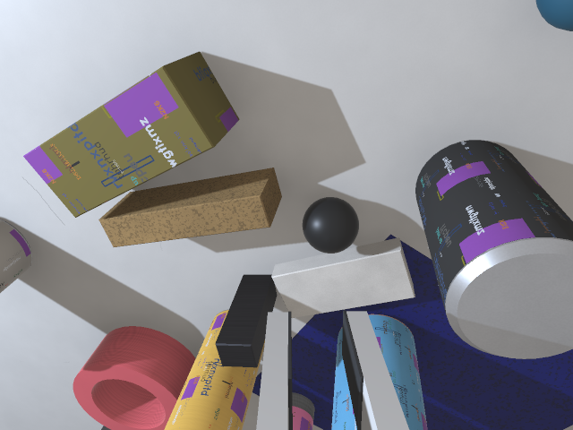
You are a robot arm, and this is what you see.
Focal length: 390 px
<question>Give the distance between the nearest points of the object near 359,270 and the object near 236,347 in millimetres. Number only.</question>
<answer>6</answer>
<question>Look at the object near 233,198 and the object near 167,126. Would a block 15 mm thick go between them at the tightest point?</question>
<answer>nope</answer>
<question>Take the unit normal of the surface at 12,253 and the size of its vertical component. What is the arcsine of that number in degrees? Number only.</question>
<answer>0</answer>
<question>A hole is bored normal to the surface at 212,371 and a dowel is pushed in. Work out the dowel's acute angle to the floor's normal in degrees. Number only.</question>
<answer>90</answer>
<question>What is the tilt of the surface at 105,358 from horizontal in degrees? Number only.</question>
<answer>90</answer>
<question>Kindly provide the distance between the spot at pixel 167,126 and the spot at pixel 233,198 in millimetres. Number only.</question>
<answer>59</answer>
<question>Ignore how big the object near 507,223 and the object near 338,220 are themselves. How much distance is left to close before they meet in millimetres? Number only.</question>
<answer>40</answer>
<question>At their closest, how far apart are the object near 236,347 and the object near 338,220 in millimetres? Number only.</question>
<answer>60</answer>
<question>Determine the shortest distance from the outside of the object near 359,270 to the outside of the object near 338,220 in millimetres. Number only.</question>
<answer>15</answer>
